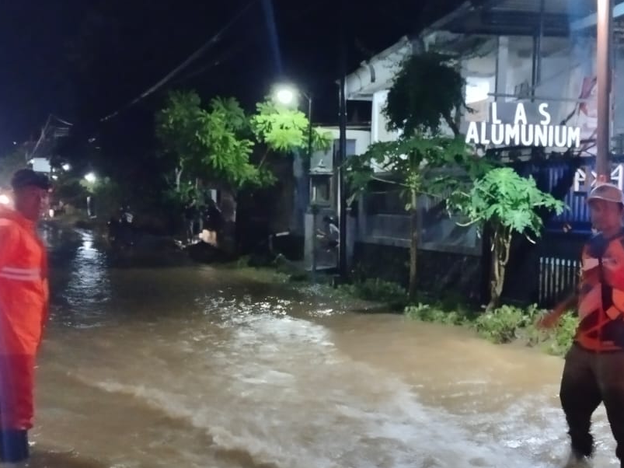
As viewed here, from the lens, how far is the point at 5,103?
35.1 meters

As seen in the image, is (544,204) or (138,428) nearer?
(138,428)

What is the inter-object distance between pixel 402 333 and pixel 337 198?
9889 millimetres

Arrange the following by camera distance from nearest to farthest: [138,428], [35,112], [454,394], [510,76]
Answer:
1. [138,428]
2. [454,394]
3. [510,76]
4. [35,112]

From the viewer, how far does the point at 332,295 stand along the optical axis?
17770 millimetres

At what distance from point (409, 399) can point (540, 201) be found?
16.2 feet

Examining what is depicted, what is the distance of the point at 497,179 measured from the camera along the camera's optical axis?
1282 cm

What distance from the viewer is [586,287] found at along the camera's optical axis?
6018 millimetres

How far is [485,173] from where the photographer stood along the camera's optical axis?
517 inches

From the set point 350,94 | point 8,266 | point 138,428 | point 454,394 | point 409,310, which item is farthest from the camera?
point 350,94

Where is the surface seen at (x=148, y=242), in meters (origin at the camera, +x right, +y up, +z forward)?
(-6.33, -0.32, 37.63)

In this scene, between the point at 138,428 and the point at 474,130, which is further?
the point at 474,130

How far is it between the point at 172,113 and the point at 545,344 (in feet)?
49.1

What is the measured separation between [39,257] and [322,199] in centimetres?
1960

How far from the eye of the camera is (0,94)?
3354 cm

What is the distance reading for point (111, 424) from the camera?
774 centimetres

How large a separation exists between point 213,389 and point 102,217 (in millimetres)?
47208

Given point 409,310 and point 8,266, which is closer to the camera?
point 8,266

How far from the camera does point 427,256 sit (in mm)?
16698

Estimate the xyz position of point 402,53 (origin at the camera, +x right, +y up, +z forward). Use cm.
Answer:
(203, 407, 2161)

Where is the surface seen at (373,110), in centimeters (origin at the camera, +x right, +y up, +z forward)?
(167, 337, 2608)

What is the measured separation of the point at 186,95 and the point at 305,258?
514cm

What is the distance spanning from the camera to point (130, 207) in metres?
44.6
